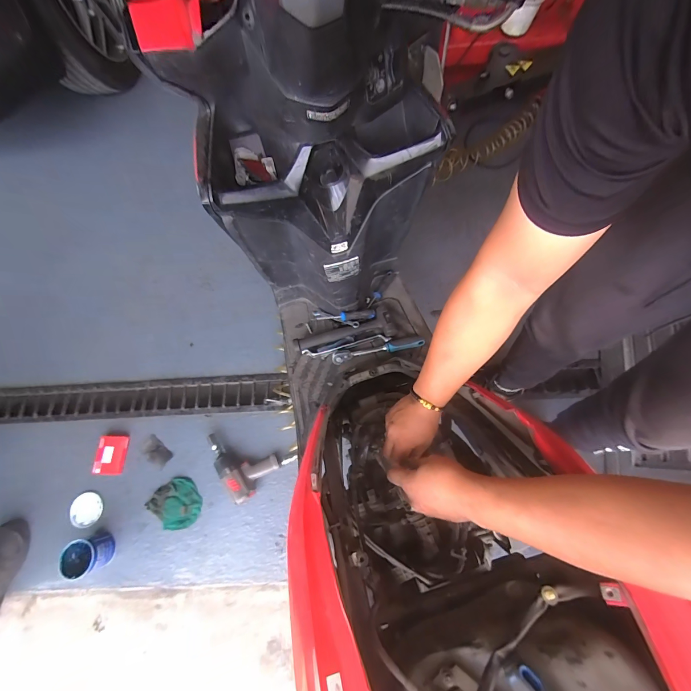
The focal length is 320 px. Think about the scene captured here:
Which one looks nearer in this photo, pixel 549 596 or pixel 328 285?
pixel 549 596

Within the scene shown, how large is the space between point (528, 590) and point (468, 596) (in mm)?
71

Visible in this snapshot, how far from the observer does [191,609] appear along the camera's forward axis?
3.102ft

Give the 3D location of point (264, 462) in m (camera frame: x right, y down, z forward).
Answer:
(-0.268, 0.385, 1.051)

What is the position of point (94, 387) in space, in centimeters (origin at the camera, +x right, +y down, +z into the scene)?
(-93.1, 15.8, 118.2)

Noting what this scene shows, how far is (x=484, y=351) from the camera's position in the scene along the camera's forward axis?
45.7cm

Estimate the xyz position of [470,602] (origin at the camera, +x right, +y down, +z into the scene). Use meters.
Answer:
(0.152, 0.313, 0.388)

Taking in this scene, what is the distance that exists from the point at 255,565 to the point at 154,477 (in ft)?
1.44

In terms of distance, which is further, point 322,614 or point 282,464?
point 282,464

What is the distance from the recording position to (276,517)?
103.1 centimetres

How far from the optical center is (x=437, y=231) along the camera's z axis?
4.388 feet

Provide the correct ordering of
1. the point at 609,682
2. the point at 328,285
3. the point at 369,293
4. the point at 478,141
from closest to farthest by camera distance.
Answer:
the point at 609,682 < the point at 328,285 < the point at 369,293 < the point at 478,141

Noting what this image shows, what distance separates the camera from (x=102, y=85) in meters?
1.58

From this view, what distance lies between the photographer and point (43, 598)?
98.9cm

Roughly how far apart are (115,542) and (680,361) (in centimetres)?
149.9

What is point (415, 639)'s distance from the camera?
0.36 m

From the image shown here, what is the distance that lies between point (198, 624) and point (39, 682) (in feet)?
1.58

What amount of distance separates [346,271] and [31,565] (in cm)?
135.1

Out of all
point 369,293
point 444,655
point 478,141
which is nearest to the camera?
point 444,655

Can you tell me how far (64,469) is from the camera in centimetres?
109.6

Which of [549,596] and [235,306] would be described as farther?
[235,306]

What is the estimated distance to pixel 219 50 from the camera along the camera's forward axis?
0.37 meters

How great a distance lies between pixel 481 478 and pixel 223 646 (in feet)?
3.36
